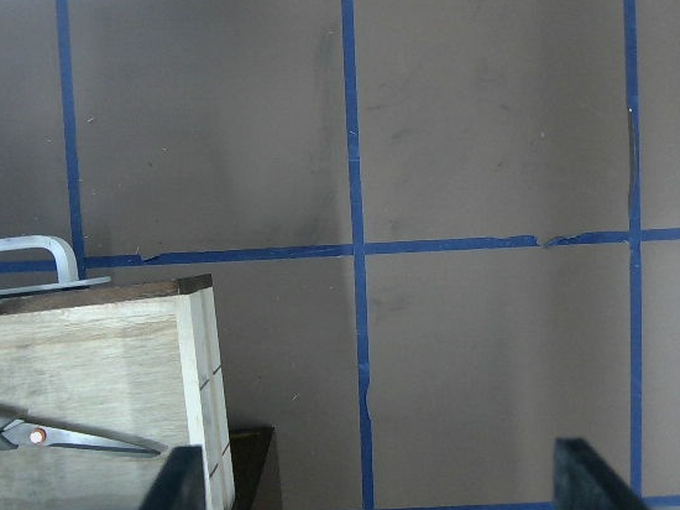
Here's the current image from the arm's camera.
Seen from the camera, the spot at [467, 79] lies at a depth of 49 centimetres.
The distance between the lens and the spot at [585, 55] is 49 centimetres.
Seen from the camera, the spot at [76, 227] lies at a depth of 50 centimetres.
Of the spot at [539, 222] and the spot at [35, 437], the one with the larger depth is the spot at [539, 222].
The spot at [626, 338] has a depth from the camera of 51 centimetres.
The range from the camera to the spot at [328, 373] is 51 centimetres.
